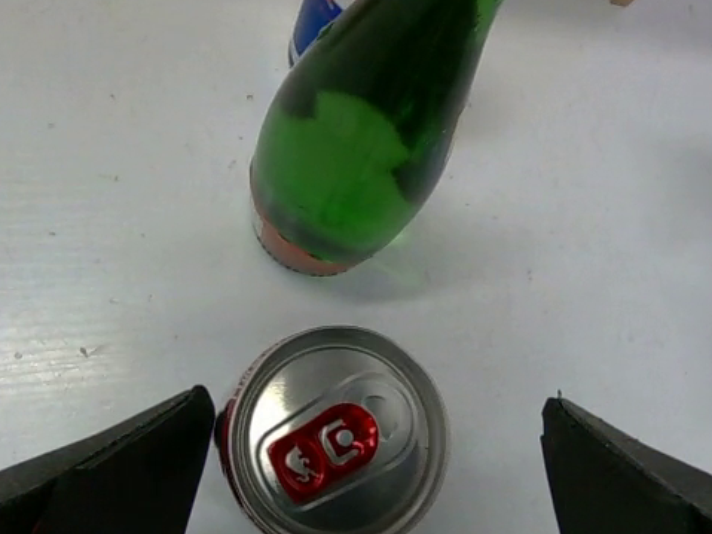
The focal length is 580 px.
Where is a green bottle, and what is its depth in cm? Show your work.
Position in the image: (356, 140)
Edge pixels: (287, 78), (451, 141)
Size in the image = sqrt((451 - 287)**2 + (141 - 78)**2) = 176 px
Physical size ~ 5.8 cm
Depth = focal length * physical size / size in the image = 580 * 5.8 / 176 = 19.1 cm
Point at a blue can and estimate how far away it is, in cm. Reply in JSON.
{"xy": [318, 8], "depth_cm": 24.2}
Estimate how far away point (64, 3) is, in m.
0.256
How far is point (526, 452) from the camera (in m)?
0.300
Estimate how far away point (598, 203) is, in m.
0.351
